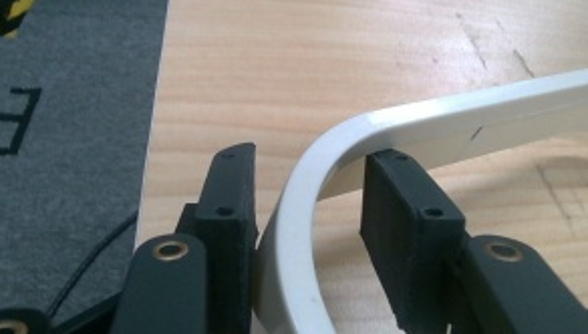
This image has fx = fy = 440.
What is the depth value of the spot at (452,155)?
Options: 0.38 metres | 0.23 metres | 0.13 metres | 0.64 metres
0.13 metres
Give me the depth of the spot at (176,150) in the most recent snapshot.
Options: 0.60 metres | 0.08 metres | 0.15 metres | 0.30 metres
0.15 metres
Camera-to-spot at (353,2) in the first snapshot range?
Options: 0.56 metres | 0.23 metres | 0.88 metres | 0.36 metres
0.23 metres
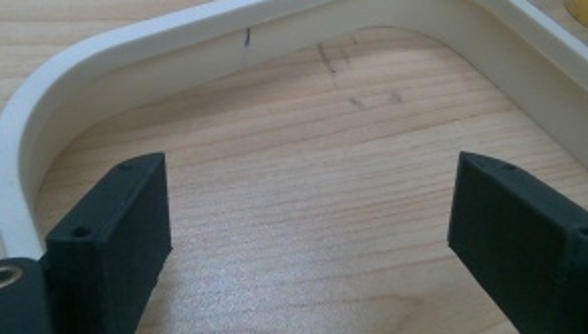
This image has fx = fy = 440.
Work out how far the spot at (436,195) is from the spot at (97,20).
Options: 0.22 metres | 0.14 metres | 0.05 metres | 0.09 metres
0.14 metres
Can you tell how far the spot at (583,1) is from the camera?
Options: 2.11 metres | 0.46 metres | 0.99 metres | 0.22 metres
0.22 metres
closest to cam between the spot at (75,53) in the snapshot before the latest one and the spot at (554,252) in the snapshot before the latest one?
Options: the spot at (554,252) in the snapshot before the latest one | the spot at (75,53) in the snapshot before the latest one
the spot at (554,252) in the snapshot before the latest one
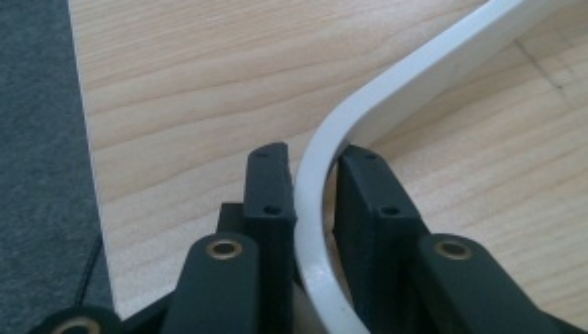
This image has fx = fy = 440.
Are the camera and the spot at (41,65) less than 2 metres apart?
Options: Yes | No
Yes
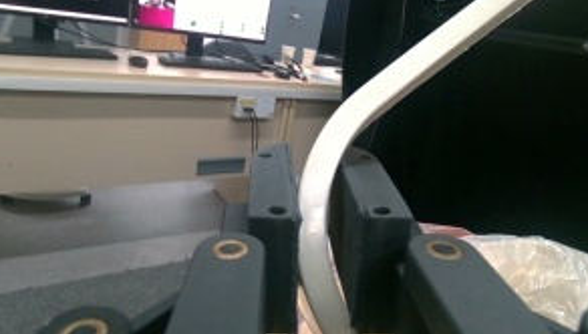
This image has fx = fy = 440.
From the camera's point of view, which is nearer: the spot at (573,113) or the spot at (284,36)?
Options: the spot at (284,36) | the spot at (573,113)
the spot at (573,113)
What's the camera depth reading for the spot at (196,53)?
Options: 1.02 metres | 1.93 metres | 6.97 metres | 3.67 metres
1.93 metres
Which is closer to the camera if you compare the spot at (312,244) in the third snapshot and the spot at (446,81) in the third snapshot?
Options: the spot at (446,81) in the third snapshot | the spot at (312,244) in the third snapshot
the spot at (312,244) in the third snapshot
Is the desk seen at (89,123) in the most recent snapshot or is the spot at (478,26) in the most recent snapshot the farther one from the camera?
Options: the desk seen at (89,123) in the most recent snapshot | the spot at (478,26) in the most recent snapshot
the desk seen at (89,123) in the most recent snapshot
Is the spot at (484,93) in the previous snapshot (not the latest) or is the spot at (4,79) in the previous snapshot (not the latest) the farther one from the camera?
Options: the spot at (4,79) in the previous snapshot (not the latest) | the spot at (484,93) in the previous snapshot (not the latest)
the spot at (4,79) in the previous snapshot (not the latest)
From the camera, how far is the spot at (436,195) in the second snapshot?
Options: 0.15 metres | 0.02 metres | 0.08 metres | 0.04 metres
0.15 metres
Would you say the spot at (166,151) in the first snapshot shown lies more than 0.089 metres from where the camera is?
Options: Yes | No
Yes
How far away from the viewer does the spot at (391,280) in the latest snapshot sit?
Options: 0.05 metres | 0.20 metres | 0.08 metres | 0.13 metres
0.08 metres
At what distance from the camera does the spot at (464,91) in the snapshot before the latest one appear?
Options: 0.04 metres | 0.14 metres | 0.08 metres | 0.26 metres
0.14 metres
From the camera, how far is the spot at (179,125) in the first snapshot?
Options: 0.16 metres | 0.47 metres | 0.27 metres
0.16 metres
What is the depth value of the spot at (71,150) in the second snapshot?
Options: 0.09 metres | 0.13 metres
0.13 metres
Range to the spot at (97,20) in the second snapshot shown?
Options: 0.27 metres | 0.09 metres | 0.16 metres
0.16 metres
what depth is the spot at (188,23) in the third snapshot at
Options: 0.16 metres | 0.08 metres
0.16 metres
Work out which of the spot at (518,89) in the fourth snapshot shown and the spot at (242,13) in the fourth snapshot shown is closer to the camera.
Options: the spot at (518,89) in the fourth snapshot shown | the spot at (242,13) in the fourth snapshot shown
the spot at (518,89) in the fourth snapshot shown
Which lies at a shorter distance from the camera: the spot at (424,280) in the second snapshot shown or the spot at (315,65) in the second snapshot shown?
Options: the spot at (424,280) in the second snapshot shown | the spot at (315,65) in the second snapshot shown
the spot at (424,280) in the second snapshot shown
